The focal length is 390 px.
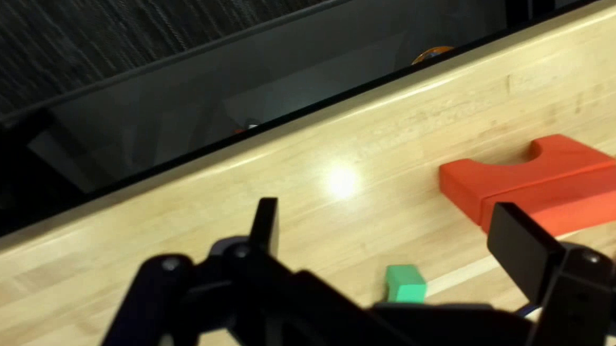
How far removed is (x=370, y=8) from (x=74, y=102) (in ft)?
3.297

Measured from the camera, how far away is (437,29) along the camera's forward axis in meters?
1.372

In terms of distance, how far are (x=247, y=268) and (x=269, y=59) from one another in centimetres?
126.3

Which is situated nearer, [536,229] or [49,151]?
[536,229]

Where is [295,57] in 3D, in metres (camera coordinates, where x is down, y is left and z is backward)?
(-0.391, 0.041, -1.310)

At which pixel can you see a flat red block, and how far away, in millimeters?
(573, 200), 335 millimeters

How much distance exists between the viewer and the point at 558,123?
43.7cm

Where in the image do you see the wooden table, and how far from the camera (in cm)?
[315, 192], 40.8 cm

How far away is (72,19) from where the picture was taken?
114.4cm

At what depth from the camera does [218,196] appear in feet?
1.258

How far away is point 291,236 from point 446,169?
0.602 feet

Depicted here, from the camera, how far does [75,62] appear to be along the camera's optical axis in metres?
1.194

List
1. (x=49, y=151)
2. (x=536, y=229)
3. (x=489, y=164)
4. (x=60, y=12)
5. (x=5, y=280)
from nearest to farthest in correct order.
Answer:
(x=536, y=229), (x=5, y=280), (x=489, y=164), (x=60, y=12), (x=49, y=151)

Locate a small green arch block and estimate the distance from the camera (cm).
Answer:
(407, 288), 44.8 cm

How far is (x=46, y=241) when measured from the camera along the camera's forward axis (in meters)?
0.371

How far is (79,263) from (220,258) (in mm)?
345

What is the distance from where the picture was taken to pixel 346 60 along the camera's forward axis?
53.12 inches

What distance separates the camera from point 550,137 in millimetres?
434

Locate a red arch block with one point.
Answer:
(536, 166)

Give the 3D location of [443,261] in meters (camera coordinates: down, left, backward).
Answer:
(0.114, -0.174, -0.495)

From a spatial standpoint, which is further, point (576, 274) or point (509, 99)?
point (509, 99)
